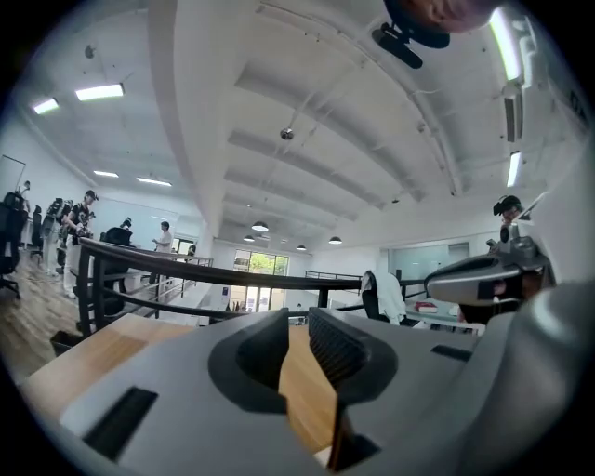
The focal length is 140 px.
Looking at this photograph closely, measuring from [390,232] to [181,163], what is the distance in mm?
5740

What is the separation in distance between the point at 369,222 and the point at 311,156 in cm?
349.5

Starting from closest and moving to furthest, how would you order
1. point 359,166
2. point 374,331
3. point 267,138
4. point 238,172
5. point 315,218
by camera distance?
point 374,331
point 267,138
point 359,166
point 238,172
point 315,218

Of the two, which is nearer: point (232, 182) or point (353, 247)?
point (232, 182)

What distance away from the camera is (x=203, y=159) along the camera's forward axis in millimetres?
1815

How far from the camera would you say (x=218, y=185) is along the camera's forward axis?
11.651 feet

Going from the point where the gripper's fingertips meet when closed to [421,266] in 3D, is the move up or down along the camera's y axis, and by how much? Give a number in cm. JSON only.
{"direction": "down", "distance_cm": 90.3}

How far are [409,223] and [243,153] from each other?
5.429 meters

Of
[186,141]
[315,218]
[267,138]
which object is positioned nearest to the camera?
[186,141]

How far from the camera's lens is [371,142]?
7.664 feet

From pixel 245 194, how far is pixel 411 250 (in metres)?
6.493

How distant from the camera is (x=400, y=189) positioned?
11.626 feet

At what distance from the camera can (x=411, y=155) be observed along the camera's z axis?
229.2 centimetres

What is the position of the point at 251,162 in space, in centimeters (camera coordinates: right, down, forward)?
(-121.4, -208.0, 340.9)

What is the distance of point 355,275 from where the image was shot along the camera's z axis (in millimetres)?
5384

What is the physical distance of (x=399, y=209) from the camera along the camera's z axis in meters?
4.299

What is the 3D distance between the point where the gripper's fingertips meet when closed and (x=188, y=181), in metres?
2.628

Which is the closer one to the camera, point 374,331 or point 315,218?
point 374,331

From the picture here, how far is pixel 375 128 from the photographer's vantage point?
1.992 meters

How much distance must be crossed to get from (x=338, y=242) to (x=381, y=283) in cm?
448.8

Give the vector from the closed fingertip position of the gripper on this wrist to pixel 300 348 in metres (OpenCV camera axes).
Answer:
(0.008, 0.375, 0.362)

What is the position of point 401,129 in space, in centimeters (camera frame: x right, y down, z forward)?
(189.4, -199.4, 180.5)

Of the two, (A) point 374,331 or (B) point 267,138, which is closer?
(A) point 374,331

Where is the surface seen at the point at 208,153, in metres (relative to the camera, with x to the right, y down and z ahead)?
(-1.498, -1.461, 1.949)

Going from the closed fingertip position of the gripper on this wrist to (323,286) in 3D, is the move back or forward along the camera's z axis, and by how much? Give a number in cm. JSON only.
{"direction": "forward", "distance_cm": 81.5}

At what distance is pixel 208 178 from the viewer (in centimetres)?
244.1

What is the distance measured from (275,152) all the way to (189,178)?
1.958 meters
